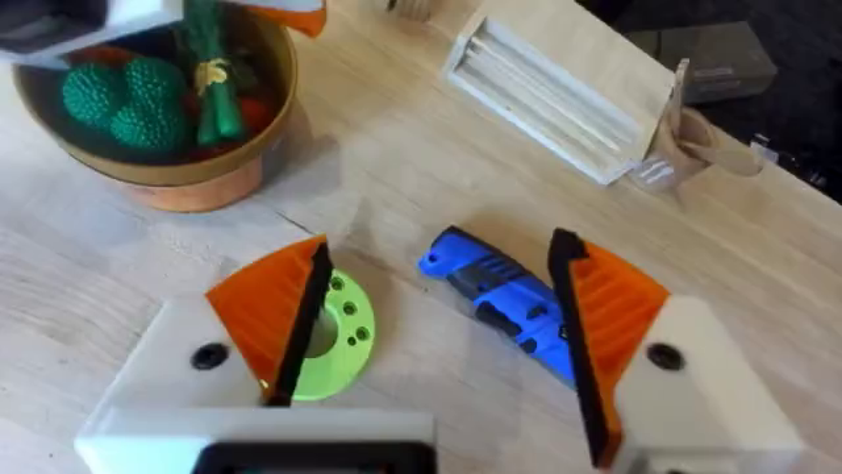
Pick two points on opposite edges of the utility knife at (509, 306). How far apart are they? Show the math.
Actual span ≈ 4.8 cm
Edge pixels: (493, 328), (532, 275)
Apparent span = √((532 − 493)² + (328 − 275)²) = 66 px
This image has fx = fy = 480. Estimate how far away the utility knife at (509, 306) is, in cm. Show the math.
Distance = focal length × actual span ÷ apparent span = 480 × 4.8 ÷ 66 = 34.9 cm
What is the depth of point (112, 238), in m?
0.321
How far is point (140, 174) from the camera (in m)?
0.252
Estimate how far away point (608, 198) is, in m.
0.441
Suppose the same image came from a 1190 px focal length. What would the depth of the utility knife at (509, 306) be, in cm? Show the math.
Distance = focal length × actual span ÷ apparent span = 1190 × 4.8 ÷ 66 = 86.5 cm
